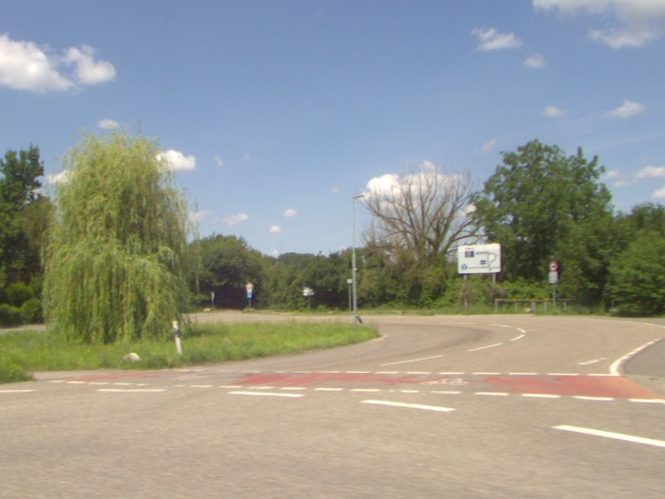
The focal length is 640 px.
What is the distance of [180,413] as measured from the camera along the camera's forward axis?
29.0 feet

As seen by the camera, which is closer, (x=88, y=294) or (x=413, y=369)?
(x=413, y=369)

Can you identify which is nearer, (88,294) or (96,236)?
(88,294)

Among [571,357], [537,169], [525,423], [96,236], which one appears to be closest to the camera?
[525,423]

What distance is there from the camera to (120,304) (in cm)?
2589

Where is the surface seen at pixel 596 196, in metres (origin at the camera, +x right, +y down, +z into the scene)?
(23.35, -4.40, 63.06)

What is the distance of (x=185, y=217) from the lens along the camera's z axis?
29.1 metres

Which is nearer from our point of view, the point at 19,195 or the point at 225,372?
the point at 225,372

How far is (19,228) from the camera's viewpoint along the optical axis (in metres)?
51.2

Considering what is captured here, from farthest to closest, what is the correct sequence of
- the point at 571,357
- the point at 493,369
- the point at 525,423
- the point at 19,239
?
the point at 19,239
the point at 571,357
the point at 493,369
the point at 525,423

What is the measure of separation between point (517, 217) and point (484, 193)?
5.28 metres

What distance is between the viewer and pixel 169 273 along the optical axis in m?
26.8

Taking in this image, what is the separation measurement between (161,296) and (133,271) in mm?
1578

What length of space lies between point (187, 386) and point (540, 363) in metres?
8.45

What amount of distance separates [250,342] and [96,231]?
8.85 metres

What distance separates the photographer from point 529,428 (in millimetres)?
7702

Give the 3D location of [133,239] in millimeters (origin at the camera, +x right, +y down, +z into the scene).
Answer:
(-8932, -492, 27839)

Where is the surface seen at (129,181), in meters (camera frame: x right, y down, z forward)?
(-8.54, -2.80, 26.20)

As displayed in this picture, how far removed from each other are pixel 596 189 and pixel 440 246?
1538 centimetres

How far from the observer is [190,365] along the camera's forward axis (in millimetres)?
17542

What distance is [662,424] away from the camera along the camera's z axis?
823 centimetres

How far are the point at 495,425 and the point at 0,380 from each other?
1118 centimetres

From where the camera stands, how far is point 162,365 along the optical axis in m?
16.9
